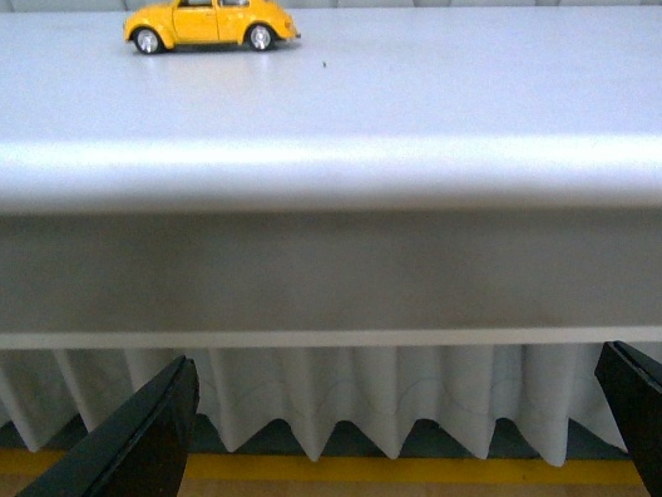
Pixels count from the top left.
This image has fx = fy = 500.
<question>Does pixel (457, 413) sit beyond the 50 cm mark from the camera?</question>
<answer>Yes.</answer>
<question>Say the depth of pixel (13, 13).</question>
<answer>Around 53.4 cm.</answer>
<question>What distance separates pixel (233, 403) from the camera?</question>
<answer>Around 84.8 cm.</answer>
